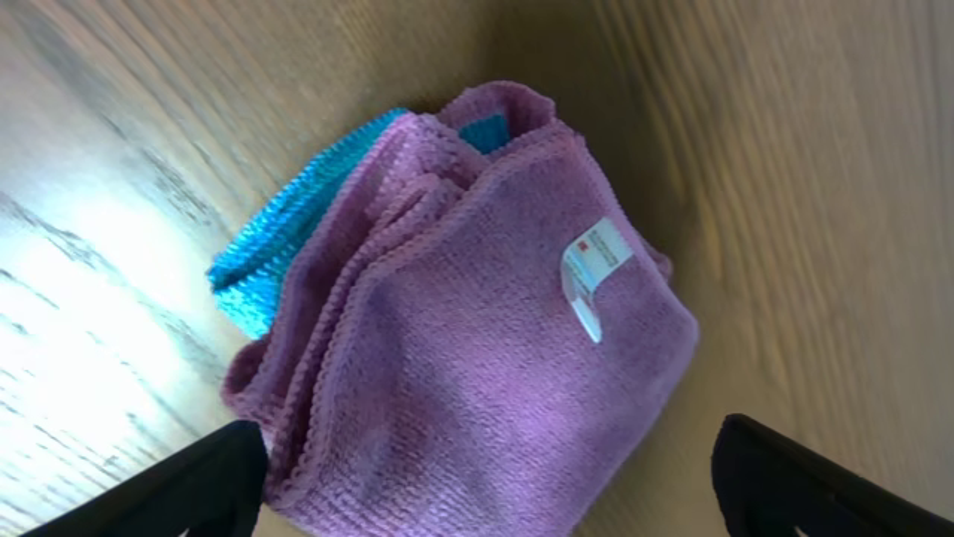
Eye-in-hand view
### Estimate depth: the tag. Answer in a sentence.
It's about 0.158 metres away.

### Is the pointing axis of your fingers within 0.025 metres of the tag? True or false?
false

